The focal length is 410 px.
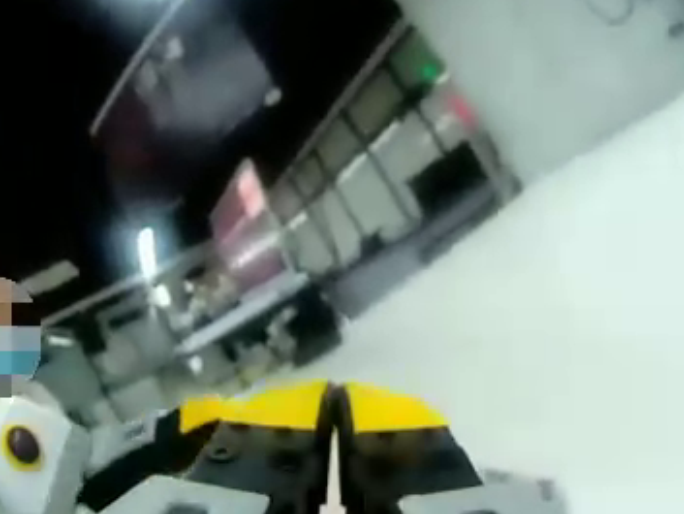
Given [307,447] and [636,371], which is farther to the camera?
[636,371]

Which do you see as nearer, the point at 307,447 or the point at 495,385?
the point at 307,447

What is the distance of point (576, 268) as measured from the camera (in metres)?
0.364

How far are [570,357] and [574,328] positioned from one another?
0.037 metres

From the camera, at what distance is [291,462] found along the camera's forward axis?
0.261ft

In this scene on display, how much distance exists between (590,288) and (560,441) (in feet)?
0.567

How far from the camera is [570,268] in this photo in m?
0.373

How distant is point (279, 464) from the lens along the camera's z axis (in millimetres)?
79

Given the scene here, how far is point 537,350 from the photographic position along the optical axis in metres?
0.293

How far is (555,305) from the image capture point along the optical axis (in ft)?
1.098

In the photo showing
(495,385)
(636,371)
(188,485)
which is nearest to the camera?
(188,485)

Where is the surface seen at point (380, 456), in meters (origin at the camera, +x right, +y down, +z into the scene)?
(0.008, 0.042, 0.079)

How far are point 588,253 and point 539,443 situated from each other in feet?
0.800

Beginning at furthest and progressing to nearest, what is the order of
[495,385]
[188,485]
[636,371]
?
1. [495,385]
2. [636,371]
3. [188,485]

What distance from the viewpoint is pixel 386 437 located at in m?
0.086

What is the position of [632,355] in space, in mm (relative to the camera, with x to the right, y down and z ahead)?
(174, 67, 199)

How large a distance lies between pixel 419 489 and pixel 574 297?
0.309 meters

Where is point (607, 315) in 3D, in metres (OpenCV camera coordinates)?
(0.194, 0.050, 0.257)

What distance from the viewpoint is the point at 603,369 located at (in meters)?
0.212

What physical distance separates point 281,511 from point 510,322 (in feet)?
1.143

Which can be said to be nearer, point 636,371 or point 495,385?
point 636,371

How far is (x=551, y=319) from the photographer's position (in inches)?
12.52
